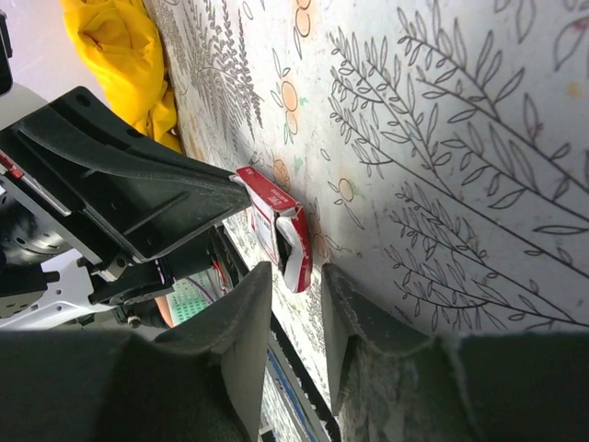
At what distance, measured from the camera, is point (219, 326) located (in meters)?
0.080

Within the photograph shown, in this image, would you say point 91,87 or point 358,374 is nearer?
point 358,374

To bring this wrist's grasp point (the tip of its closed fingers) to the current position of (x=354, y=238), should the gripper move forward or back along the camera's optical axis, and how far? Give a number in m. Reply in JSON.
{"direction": "back", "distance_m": 0.027}

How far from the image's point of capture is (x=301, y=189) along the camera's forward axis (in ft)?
0.495

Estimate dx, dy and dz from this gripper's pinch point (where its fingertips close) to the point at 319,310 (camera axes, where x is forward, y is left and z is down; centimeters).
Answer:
(3.4, -1.2, 2.5)

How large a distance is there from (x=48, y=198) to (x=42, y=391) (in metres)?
0.199

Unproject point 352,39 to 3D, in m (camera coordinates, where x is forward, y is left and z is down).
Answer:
(0.088, -0.013, -0.046)

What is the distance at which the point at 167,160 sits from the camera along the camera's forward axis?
0.675 feet

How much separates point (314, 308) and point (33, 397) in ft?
0.542

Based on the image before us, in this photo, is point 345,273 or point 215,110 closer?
point 345,273

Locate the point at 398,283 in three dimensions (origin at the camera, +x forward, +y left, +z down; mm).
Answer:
(106, -30, 17)

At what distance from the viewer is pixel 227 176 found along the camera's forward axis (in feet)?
0.671

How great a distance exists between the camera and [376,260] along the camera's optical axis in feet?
0.372

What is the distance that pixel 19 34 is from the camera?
0.511 meters

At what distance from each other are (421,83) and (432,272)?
0.045 m

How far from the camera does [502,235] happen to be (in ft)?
0.220

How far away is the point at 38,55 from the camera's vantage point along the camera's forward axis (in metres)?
0.533

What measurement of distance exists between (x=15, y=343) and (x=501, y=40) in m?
0.074

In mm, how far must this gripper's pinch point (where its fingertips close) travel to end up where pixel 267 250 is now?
40

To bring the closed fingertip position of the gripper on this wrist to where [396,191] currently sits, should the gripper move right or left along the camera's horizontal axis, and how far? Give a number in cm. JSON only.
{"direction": "right", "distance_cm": 2.6}

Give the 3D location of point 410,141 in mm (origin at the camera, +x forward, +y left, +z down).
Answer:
(81, -26, -19)

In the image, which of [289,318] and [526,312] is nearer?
[526,312]

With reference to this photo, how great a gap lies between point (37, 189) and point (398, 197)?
0.633 feet

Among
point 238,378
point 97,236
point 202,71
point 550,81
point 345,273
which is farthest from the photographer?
point 202,71

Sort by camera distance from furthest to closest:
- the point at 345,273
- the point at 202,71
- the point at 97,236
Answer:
the point at 202,71
the point at 97,236
the point at 345,273

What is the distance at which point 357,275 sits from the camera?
13.0 centimetres

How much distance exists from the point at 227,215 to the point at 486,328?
0.158 meters
